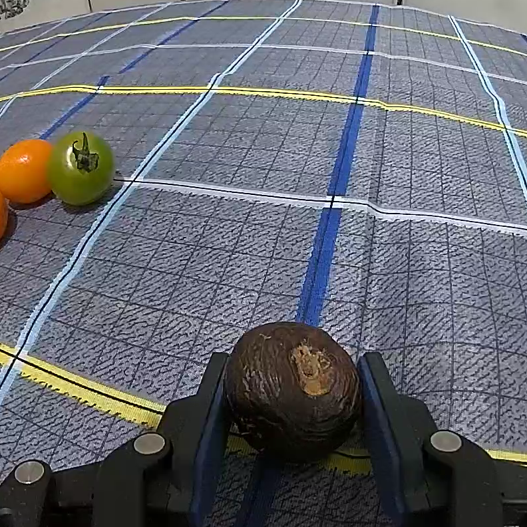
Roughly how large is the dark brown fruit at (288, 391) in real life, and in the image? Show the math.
True size ≈ 3.4 cm
Edge pixels: (225, 391), (360, 391)
Apparent size = 360 − 225 = 135 px
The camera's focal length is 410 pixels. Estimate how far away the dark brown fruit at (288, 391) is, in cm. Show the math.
Distance = focal length × true size ÷ apparent size = 410 × 3.4 ÷ 135 = 10.3 cm
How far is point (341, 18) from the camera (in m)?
0.408
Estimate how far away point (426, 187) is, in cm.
19.0
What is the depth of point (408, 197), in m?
0.184
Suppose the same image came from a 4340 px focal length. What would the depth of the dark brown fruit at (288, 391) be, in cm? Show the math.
Distance = focal length × true size ÷ apparent size = 4340 × 3.4 ÷ 135 = 109.3 cm
